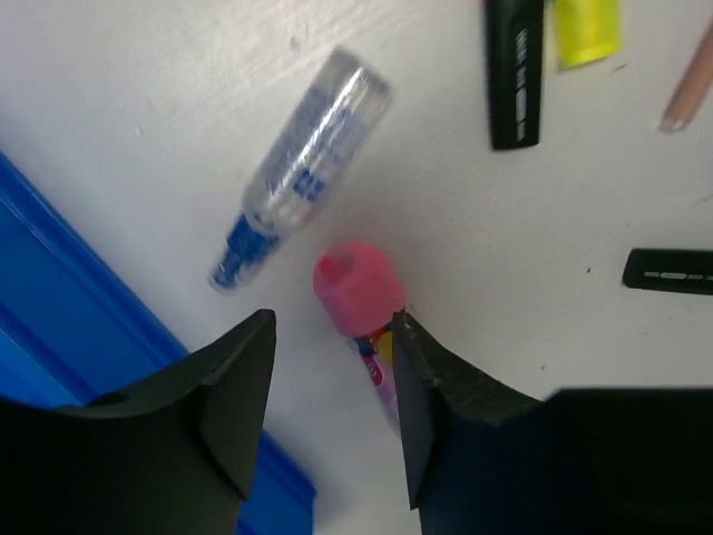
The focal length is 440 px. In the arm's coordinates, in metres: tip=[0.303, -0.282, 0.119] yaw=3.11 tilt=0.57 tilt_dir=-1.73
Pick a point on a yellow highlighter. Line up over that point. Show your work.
Yellow highlighter: at (585, 22)
Going straight down, the gripper lands at: (326, 246)
Offset right in the picture ≈ 0.119 m
Offset up in the picture ≈ 0.109 m
Picture right, in the arm's axes = (cos(yaw), sin(yaw)) = (cos(3.11), sin(3.11)) = (-1.000, 0.032)
Picture up, in the arm's axes = (-sin(yaw), cos(yaw)) = (-0.032, -1.000)
Move = offset right * picture right + offset up * picture up = 0.119 * (-1.000, 0.032) + 0.109 * (-0.032, -1.000) = (-0.122, -0.105) m
Goal = tip + move = (0.303, -0.282) + (-0.122, -0.105) = (0.181, -0.387) m
Distance to move = sqrt((-0.122)^2 + (-0.105)^2) = 0.161 m
Lined up before the move (within 0.02 m)? 0.161 >= 0.02, so no
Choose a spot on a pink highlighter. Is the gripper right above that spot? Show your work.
Pink highlighter: at (360, 290)
Going straight down, the gripper lands at: (326, 246)
Offset right in the picture ≈ 0.015 m
Offset up in the picture ≈ -0.013 m
Picture right, in the arm's axes = (cos(yaw), sin(yaw)) = (cos(3.11), sin(3.11)) = (-1.000, 0.032)
Picture up, in the arm's axes = (-sin(yaw), cos(yaw)) = (-0.032, -1.000)
Move = offset right * picture right + offset up * picture up = 0.015 * (-1.000, 0.032) + (-0.013) * (-0.032, -1.000) = (-0.015, 0.013) m
Goal = tip + move = (0.303, -0.282) + (-0.015, 0.013) = (0.288, -0.269) m
Distance to move = sqrt((-0.015)^2 + 0.013^2) = 0.01985 m
Lined up (within 0.02 m)? 0.01985 < 0.02, so yes
